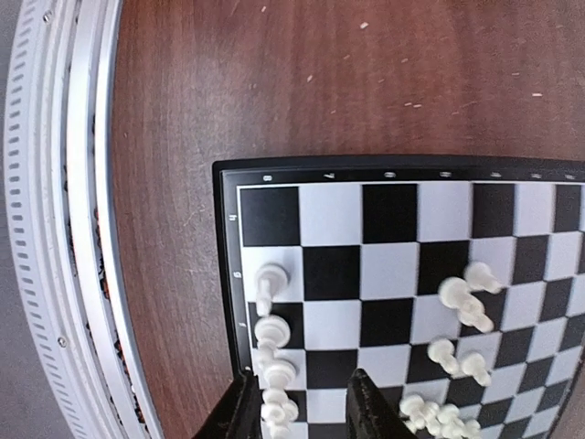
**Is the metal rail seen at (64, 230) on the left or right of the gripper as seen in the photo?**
left

